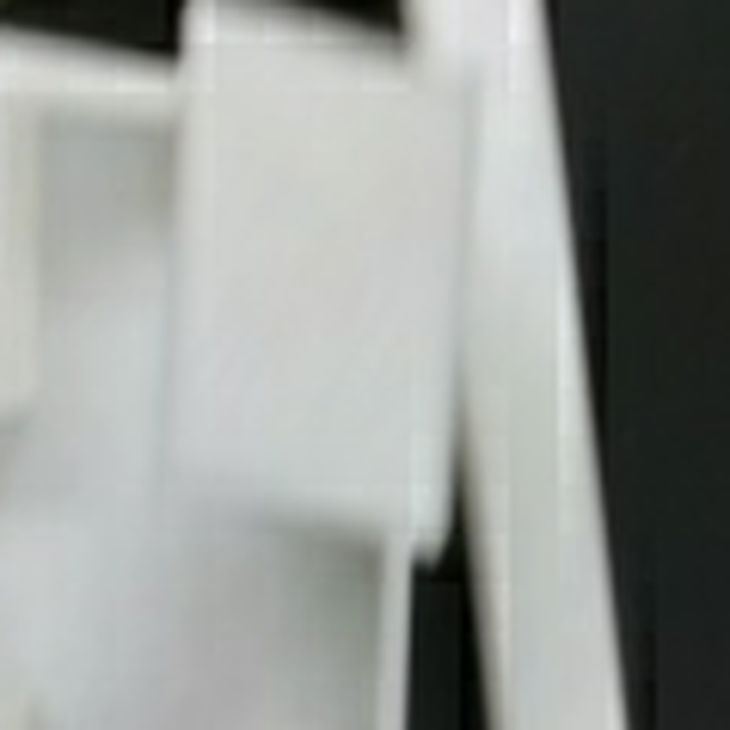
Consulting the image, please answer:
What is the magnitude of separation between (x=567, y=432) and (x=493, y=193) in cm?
2.8

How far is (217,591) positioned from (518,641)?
0.060 m

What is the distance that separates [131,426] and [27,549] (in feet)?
0.075

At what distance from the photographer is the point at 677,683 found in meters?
0.197

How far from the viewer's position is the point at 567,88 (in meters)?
0.193

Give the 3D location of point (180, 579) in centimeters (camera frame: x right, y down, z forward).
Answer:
(-3.5, 2.3, 19.2)

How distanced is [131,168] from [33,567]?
46 mm

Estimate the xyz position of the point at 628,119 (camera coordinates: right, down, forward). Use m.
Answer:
(0.054, -0.028, 0.194)

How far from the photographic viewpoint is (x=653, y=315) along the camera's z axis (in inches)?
7.67

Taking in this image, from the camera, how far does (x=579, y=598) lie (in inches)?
6.75

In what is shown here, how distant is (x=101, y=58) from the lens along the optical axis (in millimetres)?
178

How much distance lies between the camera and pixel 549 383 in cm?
17.0

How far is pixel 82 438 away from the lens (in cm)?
19.1

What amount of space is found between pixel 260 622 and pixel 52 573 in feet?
0.128

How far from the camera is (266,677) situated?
193 millimetres

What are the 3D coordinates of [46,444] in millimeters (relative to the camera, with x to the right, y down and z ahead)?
(-60, 9, 190)

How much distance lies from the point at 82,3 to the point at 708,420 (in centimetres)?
12.9

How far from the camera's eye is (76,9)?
0.584 ft
